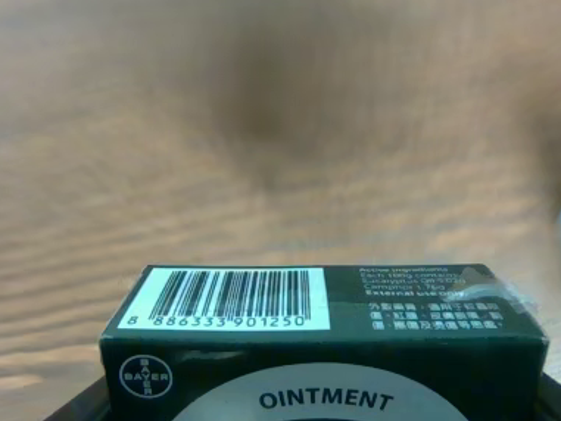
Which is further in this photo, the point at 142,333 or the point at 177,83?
the point at 177,83

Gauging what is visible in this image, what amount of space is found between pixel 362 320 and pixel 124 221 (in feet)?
0.800

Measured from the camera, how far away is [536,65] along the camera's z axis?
0.866 feet

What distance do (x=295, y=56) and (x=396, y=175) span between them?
0.093 m

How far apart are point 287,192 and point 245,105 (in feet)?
0.190

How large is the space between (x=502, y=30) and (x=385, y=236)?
138 mm

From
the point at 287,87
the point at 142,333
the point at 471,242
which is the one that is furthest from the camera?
the point at 287,87

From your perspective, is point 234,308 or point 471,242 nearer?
point 234,308

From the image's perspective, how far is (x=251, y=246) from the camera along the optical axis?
277 mm

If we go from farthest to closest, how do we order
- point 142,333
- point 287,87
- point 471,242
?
point 287,87, point 471,242, point 142,333

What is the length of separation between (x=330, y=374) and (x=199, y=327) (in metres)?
0.019

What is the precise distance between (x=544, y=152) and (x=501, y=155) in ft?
0.078

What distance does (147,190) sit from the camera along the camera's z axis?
288 millimetres

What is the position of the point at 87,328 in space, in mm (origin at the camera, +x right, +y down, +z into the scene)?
(-112, 69, 286)

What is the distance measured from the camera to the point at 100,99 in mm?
297

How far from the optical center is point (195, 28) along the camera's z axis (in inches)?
11.53

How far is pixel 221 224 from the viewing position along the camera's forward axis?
0.281m

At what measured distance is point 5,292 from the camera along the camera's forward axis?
0.966 ft

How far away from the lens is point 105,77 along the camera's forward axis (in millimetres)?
298

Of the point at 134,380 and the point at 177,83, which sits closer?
the point at 134,380

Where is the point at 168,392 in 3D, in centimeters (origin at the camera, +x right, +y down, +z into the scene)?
(-1.6, 2.6, 6.8)

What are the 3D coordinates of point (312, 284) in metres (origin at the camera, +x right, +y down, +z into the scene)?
(0.005, 0.012, 0.077)

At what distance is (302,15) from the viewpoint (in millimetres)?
285
